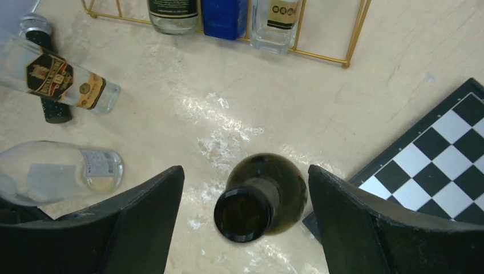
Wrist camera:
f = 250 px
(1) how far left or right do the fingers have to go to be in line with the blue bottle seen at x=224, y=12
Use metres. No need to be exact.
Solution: 0.03 m left or so.
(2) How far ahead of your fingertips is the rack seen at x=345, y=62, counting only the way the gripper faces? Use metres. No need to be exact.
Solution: It's 0.28 m.
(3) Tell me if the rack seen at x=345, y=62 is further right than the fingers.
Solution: yep
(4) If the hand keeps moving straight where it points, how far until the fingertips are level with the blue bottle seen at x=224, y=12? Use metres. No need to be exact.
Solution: 0.32 m ahead.
